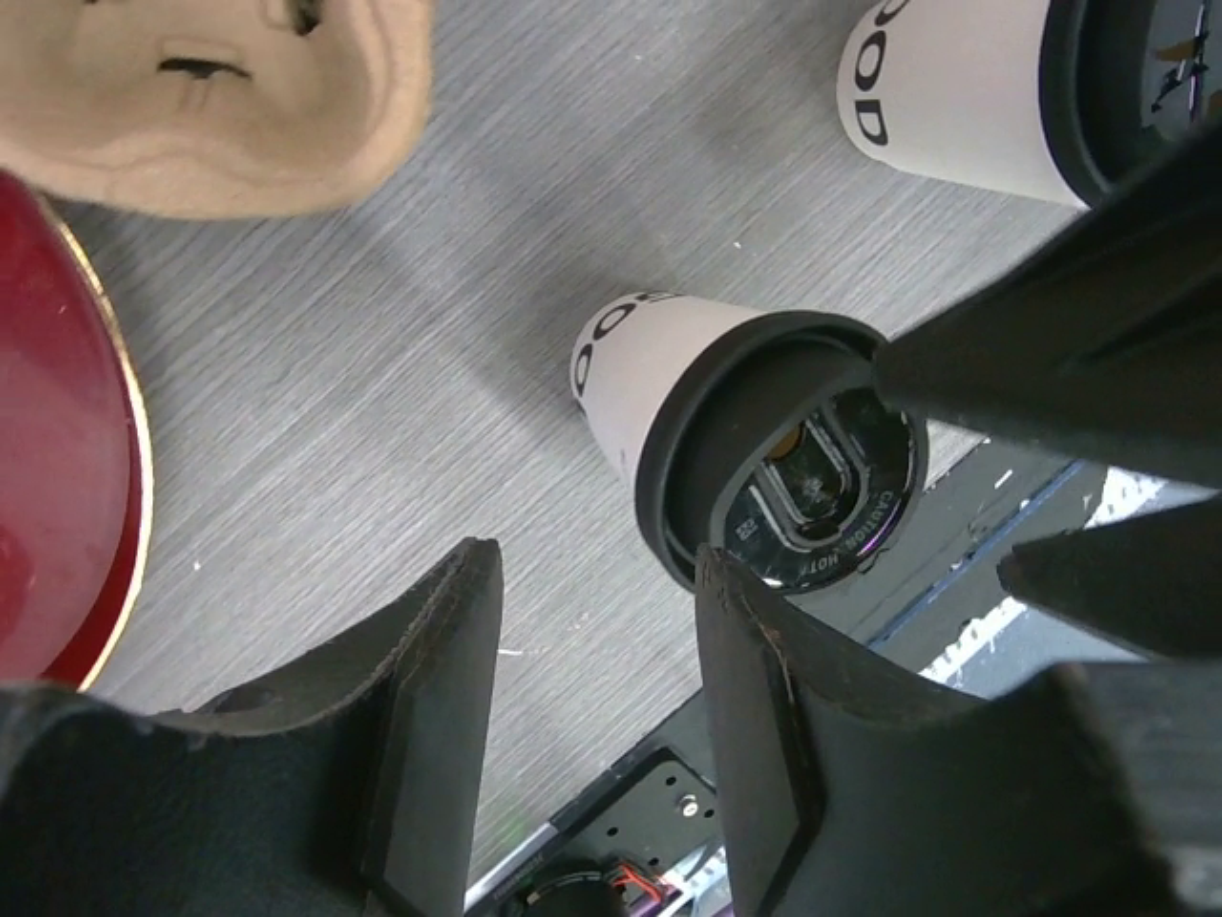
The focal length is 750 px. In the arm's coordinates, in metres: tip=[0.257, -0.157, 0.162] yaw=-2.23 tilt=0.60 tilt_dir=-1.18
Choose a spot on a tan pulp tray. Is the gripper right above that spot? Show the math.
Tan pulp tray: at (201, 109)
Going straight down, the gripper lands at: (468, 375)
Gap right in the picture ≈ -0.069 m
Gap up in the picture ≈ 0.086 m
Picture right, in the arm's axes = (cos(yaw), sin(yaw)) = (cos(-2.23), sin(-2.23)) = (-0.612, -0.790)
Picture up, in the arm's axes = (-sin(yaw), cos(yaw)) = (0.790, -0.612)
Move = gap right × picture right + gap up × picture up = -0.069 × (-0.612, -0.790) + 0.086 × (0.790, -0.612) = (0.110, 0.002) m
Target = tip + move = (0.257, -0.157) + (0.110, 0.002) = (0.367, -0.155) m
Distance to move = √(0.110² + 0.002²) = 0.110 m
Lined up (within 0.02 m)? 0.110 ≥ 0.02, so no
